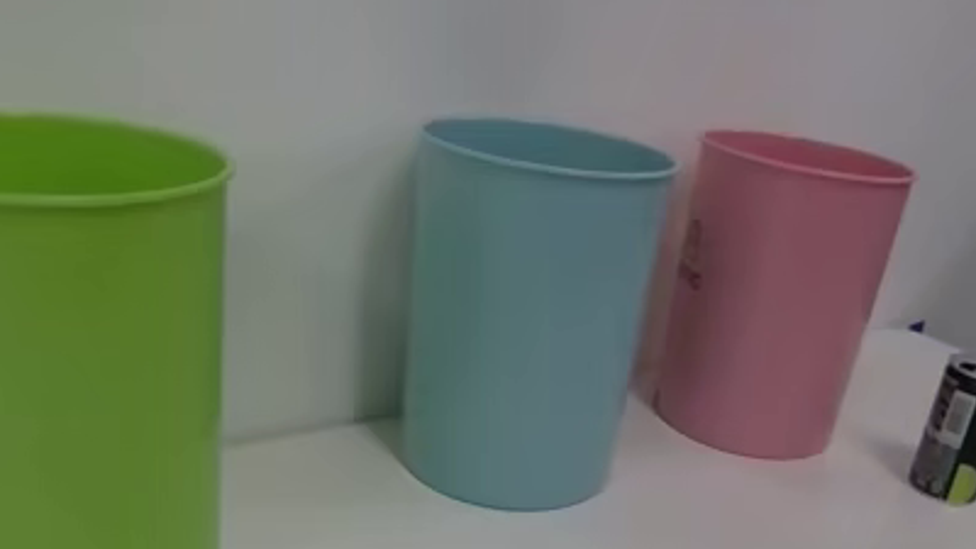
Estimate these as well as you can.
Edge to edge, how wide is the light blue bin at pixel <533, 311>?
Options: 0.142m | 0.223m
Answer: 0.142m
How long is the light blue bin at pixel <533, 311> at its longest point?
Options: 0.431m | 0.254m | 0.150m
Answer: 0.254m
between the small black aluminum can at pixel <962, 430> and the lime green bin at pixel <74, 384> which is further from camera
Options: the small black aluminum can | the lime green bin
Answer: the small black aluminum can
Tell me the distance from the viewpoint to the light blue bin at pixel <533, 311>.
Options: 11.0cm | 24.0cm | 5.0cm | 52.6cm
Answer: 52.6cm
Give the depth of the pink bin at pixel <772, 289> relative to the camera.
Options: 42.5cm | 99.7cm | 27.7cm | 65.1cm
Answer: 65.1cm
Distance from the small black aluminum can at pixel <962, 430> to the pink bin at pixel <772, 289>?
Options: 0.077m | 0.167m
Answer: 0.167m
